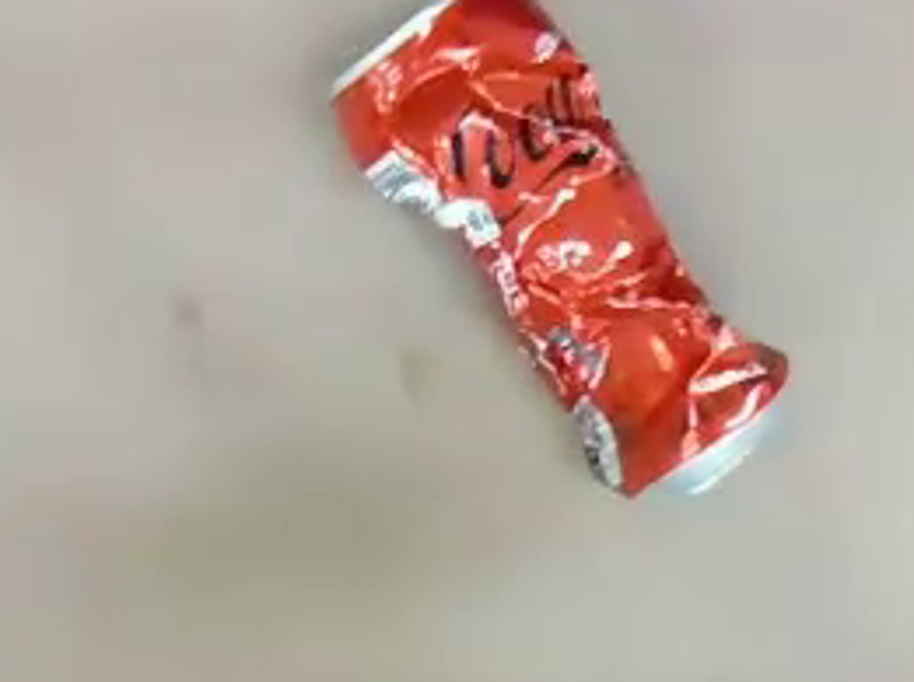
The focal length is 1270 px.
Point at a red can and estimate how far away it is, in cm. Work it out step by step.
Location: (471, 117)
Endpoints: (402, 25), (739, 459)
Size in the image = sqrt((739 - 402)^2 + (459 - 25)^2) = 549 px
True size: about 12.2 cm
Distance from the camera = focal length * true size / size in the image = 1270 * 12.2 / 549 = 28.2 cm
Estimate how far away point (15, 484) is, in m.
0.318
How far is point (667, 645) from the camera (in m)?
0.332
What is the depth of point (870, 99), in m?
0.304
